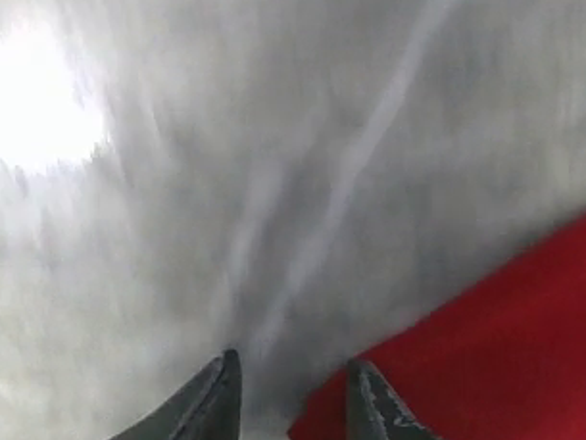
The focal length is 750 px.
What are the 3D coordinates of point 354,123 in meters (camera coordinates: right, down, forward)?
(0.011, -0.016, 0.132)

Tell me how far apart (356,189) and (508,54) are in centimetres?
3.5

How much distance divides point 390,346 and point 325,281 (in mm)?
20

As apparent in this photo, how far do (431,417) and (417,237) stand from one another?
41 millimetres

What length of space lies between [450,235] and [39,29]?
0.08m

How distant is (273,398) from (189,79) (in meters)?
0.07

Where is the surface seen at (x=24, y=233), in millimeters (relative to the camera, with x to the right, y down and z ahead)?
(-48, 3, 135)

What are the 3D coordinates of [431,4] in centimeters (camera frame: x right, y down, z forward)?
(2.3, -3.5, 12.5)

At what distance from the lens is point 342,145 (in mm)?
133

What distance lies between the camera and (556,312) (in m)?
0.15

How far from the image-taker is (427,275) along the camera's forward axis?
0.14 metres

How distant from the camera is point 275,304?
145mm

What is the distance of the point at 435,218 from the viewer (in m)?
0.14

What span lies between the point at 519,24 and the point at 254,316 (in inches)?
2.79

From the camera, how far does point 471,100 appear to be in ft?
0.43

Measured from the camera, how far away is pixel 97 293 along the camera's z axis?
0.462 feet

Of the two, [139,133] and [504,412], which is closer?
[139,133]

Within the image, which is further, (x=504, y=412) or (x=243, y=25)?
(x=504, y=412)

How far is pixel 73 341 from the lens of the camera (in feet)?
0.47

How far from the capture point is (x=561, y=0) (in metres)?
0.13
